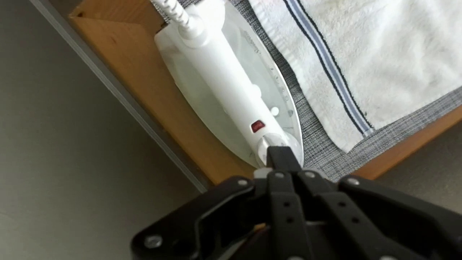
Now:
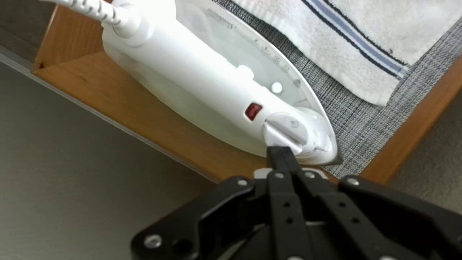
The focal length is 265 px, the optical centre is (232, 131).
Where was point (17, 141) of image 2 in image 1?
[7, 63]
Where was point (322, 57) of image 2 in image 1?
[315, 99]
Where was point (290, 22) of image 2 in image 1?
[301, 64]
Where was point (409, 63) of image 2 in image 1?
[375, 128]
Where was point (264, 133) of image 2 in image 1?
[259, 144]
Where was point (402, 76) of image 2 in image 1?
[366, 135]
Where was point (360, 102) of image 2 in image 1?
[330, 143]
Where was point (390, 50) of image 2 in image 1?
[365, 113]
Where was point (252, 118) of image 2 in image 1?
[254, 131]
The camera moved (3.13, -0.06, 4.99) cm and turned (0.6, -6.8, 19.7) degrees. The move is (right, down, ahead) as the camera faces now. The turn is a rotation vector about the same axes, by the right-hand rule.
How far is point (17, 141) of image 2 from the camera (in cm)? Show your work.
Same point in image 1: (7, 63)
Lens distortion: small
Without the rotation = (7, 63) rotated by (-0.6, 6.8, -19.7) degrees = (48, 139)
Parallax in x = 48 - 17 = 31 px
Pixels from centre = 48 - 232 = -184 px
Depth = (focal length · move right - pixels from centre · move ahead) / parallax = (265 · 3.13 - (-184) · 4.99) / 31 = (829.45 - (-918.16)) / 31 = 1747.61 / 31 = 56.4 cm
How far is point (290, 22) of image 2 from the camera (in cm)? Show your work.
Same point in image 1: (301, 64)
Lens distortion: small
Without the rotation = (301, 64) rotated by (-0.6, 6.8, -19.7) degrees = (307, 39)
Parallax in x = 307 - 290 = 17 px
Pixels from centre = 307 - 232 = 75 px
Depth = (focal length · move right - pixels from centre · move ahead) / parallax = (265 · 3.13 - 75 · 4.99) / 17 = (829.45 - 374.25) / 17 = 455.2 / 17 = 26.8 cm
